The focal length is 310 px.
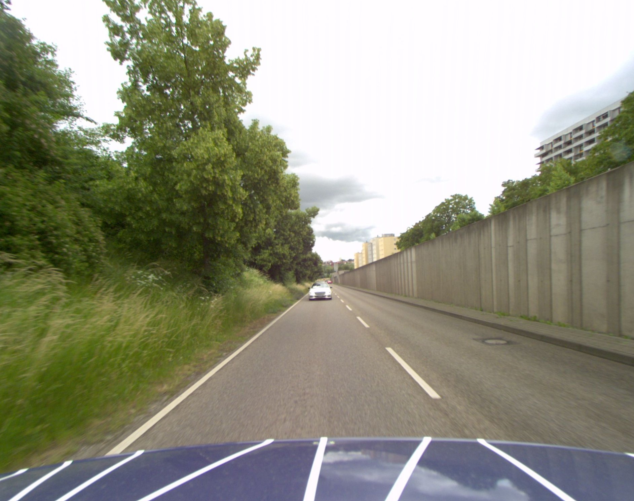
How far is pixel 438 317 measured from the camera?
11992mm

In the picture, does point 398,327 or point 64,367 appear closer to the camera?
point 64,367

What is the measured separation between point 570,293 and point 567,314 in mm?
535

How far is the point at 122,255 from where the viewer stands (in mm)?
10251

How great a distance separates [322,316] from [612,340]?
9935 millimetres

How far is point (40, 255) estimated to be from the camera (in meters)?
6.47

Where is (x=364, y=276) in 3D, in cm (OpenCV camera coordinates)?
(692, 389, 4428)

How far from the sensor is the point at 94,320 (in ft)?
17.1

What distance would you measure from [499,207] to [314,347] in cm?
4692

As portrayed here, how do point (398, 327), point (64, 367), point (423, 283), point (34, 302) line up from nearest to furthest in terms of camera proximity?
1. point (64, 367)
2. point (34, 302)
3. point (398, 327)
4. point (423, 283)

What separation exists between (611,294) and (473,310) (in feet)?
19.3

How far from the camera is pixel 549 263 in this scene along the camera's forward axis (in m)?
7.67

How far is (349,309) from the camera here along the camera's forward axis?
54.6 ft

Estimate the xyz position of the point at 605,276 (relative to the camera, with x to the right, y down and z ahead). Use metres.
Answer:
(5.95, 0.55, 6.14)

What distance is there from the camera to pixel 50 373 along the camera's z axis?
3.53 m

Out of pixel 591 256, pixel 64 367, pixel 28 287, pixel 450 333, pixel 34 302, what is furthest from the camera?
pixel 450 333

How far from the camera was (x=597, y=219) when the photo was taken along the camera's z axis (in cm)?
635

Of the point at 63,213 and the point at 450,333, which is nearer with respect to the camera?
the point at 63,213

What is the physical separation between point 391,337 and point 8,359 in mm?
7414

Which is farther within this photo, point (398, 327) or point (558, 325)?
point (398, 327)

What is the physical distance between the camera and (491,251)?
1038 cm

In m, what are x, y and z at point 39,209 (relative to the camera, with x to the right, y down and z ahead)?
(-5.68, -0.80, 6.56)

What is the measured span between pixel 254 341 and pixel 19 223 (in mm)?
5617
